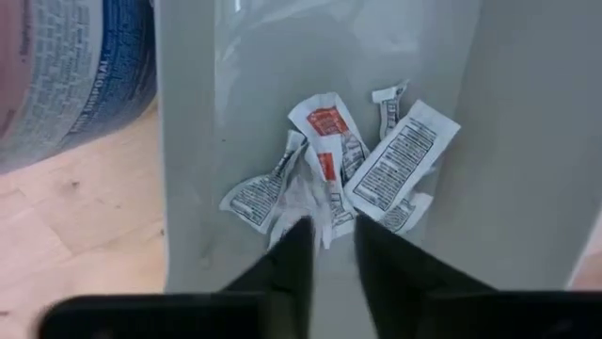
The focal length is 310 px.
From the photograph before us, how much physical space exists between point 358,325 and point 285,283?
0.155 metres

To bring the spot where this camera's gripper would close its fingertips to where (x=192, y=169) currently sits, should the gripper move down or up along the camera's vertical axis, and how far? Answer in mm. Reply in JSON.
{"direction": "up", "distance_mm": 21}

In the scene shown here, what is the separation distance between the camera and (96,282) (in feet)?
0.575

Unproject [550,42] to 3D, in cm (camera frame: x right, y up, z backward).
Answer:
(8.4, 4.4, -10.2)

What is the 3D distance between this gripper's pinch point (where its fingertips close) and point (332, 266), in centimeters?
7.7

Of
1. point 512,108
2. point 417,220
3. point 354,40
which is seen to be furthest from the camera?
point 417,220

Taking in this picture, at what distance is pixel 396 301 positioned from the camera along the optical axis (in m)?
0.065

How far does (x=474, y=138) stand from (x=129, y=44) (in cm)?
13.7

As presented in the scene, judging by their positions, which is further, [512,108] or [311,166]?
[311,166]

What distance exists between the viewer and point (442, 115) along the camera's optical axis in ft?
0.475

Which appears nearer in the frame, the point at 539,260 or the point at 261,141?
the point at 539,260

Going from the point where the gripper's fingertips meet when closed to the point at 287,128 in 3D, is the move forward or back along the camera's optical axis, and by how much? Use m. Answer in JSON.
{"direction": "forward", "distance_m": 0.041}

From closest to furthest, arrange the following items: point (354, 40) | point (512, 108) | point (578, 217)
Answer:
point (578, 217), point (512, 108), point (354, 40)

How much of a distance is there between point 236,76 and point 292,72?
2.6 cm

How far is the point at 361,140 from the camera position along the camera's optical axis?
0.152 meters

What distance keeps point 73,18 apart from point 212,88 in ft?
0.225

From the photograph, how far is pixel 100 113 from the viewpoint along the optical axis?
0.092m

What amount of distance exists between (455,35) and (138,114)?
0.142m

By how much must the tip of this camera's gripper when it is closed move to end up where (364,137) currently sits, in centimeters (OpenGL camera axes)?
(2.0, 3.7, -4.4)

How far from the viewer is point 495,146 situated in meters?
0.121

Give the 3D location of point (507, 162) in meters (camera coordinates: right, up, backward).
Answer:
(0.077, 0.004, -0.114)

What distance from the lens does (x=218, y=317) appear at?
3.5 cm

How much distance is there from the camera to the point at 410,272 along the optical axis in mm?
64

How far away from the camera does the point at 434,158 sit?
0.486 feet

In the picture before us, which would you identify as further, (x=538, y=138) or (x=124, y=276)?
(x=124, y=276)

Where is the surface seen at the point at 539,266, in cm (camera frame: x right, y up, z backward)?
(7.8, -3.1, -10.0)

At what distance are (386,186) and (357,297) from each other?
73mm
